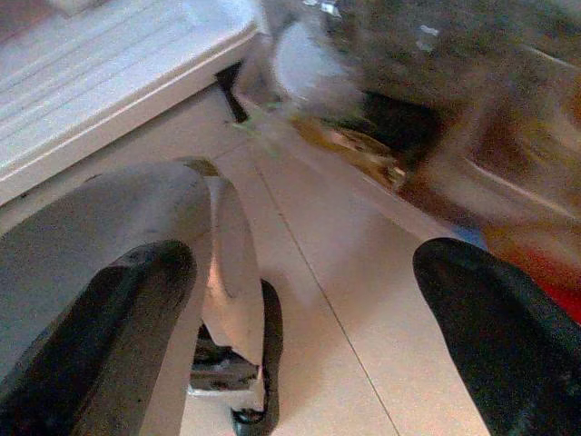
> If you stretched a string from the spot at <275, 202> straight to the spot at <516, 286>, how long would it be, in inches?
Approximately 18.2 inches.
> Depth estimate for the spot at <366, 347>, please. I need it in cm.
48.1 centimetres or so.
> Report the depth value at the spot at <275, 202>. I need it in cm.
Roughly 52.4 centimetres.
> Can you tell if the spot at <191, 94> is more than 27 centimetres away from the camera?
Yes
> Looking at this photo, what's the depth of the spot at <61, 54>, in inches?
Its depth is about 18.5 inches.
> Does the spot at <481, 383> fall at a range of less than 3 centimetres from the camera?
No
